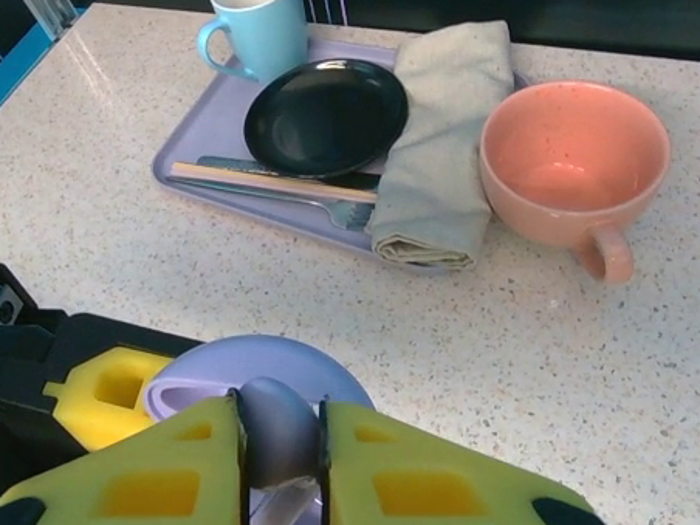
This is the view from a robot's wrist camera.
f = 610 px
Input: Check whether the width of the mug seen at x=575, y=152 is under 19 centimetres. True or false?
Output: True.
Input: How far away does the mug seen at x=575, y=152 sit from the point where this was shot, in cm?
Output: Close to 45.6 centimetres.
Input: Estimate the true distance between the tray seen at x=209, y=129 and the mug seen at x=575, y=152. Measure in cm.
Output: Estimated: 32.8 centimetres.
